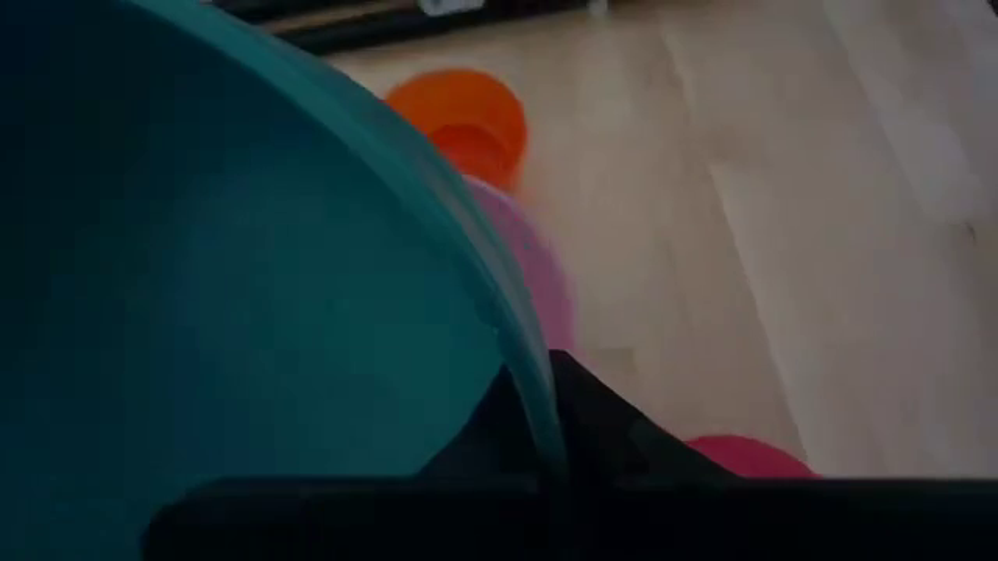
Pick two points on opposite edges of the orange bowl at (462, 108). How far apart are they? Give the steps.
Real size ≈ 9.8 cm
Edges: (424, 73), (519, 163)
Apparent size = √((519 − 424)² + (163 − 73)²) = 131 px
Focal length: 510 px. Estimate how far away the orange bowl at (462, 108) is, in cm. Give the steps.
Distance = focal length × real size ÷ apparent size = 510 × 9.8 ÷ 131 = 38.2 cm
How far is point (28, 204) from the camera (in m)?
0.121
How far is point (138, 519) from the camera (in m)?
0.141
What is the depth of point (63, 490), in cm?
13.8
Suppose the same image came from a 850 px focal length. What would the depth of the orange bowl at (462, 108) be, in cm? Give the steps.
Distance = focal length × real size ÷ apparent size = 850 × 9.8 ÷ 131 = 63.6 cm
